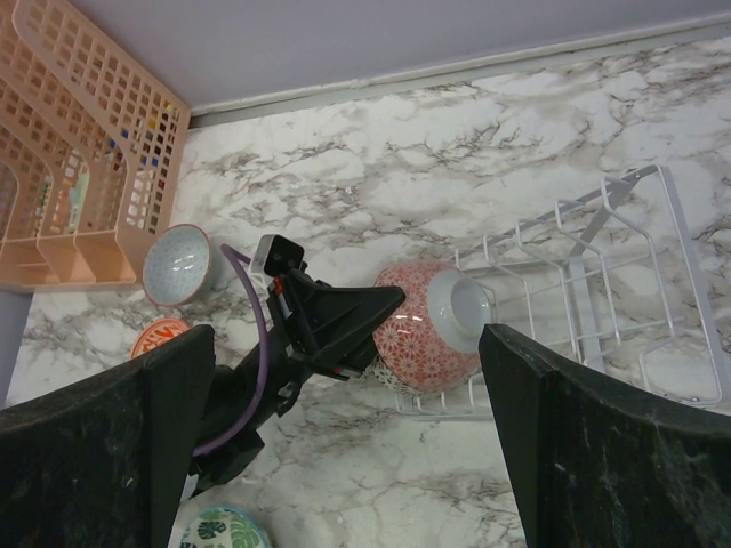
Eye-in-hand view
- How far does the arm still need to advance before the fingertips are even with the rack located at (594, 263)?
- I'd say 23.1 cm.
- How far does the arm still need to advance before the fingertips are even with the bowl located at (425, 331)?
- I'd say 10.3 cm.
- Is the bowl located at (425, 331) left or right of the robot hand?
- Right!
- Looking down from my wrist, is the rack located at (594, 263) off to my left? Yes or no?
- no
